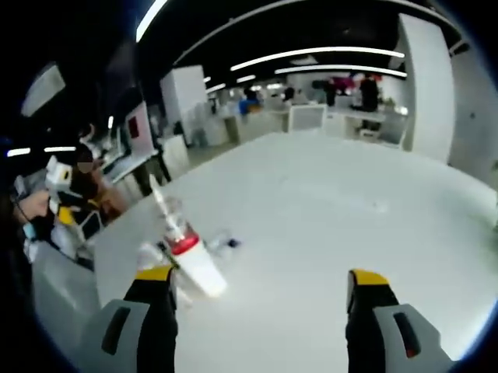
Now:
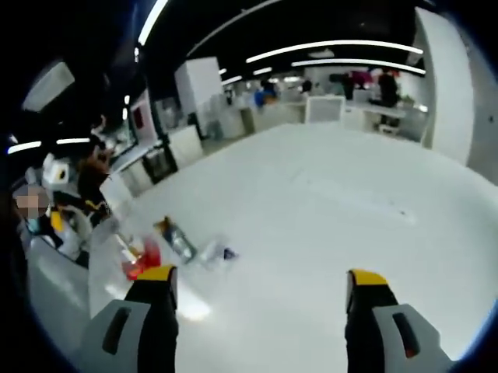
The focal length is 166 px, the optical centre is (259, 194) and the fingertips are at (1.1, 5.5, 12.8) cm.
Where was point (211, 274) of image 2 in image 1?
[215, 267]
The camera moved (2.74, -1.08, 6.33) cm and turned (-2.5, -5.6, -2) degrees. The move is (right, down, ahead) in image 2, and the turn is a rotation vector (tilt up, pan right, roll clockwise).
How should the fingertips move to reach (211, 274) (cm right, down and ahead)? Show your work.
In image 1: (215, 267)
Lens distortion: too large to triangulate
Depth by eye: about 21.6 cm
Right of the camera: about -7.0 cm
Down from the camera: about 11.8 cm
From the fingertips = (right, down, depth) - fingertips = (-7.0, 11.8, 21.6) - (1.1, 5.5, 12.8) = (-8.1, 6.3, 8.8) cm
Between the fingers? no
